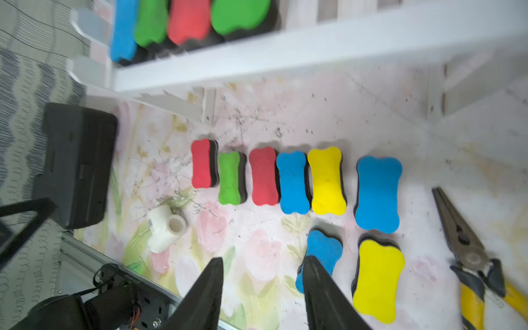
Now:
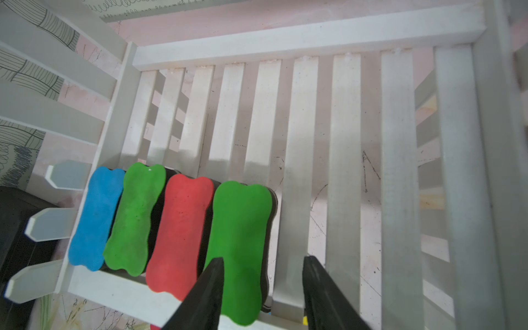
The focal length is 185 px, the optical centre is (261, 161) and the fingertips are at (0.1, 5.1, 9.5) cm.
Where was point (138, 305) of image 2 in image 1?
[169, 74]
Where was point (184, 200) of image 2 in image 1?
out of view
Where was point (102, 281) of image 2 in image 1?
[137, 72]
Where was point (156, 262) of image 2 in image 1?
[175, 16]
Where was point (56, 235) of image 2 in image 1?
[98, 40]
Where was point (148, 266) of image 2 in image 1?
[168, 24]
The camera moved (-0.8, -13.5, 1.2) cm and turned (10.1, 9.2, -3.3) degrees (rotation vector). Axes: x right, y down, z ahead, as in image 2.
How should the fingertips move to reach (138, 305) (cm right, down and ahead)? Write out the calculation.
Same point in image 1: (169, 74)
Lens distortion: small
Corrected for the turn = (169, 74) rotated by (-10.1, -9.2, 3.3) degrees = (141, 99)
Shift in y = 99 - 305 = -206 px
Pixels from centre = 99 - 161 = -62 px
Depth = (focal length * move down - pixels from centre * move ahead) / shift = (185 * (-13.5) - (-62) * 1.2) / (-206) = (-2497.5 - (-74.4)) / (-206) = -2423.1 / (-206) = 11.8 cm
Right of the camera ~ -7.8 cm
Down from the camera ~ 8.6 cm
Offset = (right, down, depth) - fingertips = (-7.8, 8.6, 11.8) - (0.1, 5.1, 9.5) = (-7.9, 3.5, 2.3) cm
Would the fingertips close on that exact spot? no
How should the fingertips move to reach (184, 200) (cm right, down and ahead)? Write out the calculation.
Same point in image 1: out of view, so can't triangulate
Depth ~ 12.4 cm
Right of the camera ~ -5.2 cm
Down from the camera ~ 2.4 cm
Offset = (right, down, depth) - fingertips = (-5.2, 2.4, 12.4) - (0.1, 5.1, 9.5) = (-5.3, -2.7, 2.9) cm
Would the fingertips close on that exact spot? no
